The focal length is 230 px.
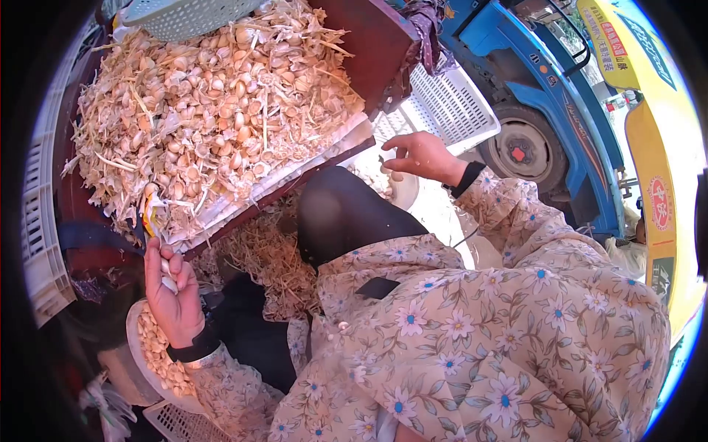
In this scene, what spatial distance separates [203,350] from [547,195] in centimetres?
172.0

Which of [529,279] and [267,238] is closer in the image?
[529,279]

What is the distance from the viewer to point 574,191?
66.6cm

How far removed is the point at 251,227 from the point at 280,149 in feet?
1.451

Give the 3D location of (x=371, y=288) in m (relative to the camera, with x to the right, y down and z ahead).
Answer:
(0.005, 0.093, 0.327)

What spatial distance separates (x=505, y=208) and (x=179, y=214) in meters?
0.492

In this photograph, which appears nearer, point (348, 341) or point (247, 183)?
point (348, 341)

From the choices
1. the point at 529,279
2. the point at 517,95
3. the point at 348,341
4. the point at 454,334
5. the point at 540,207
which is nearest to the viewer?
the point at 529,279

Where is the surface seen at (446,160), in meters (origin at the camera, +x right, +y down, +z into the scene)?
(0.120, -0.099, 0.319)

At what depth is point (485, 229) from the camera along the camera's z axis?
30.2 cm

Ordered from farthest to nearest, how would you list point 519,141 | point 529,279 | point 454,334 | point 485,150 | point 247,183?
point 485,150 > point 519,141 > point 247,183 > point 454,334 > point 529,279

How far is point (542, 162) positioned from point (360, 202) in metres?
0.919

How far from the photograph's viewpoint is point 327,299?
37.7cm

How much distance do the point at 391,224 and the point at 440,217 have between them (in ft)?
1.937

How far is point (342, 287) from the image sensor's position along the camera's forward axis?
1.202 feet

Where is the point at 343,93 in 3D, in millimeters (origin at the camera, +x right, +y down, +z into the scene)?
(-43, -236, 355)

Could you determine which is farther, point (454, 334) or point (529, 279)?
point (454, 334)

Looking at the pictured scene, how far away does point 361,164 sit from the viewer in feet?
2.329

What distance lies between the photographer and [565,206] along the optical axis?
3.710 feet

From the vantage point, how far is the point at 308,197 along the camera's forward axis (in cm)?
38.1

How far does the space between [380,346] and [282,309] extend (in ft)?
1.639

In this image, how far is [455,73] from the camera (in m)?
0.685

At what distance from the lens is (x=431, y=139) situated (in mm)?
331
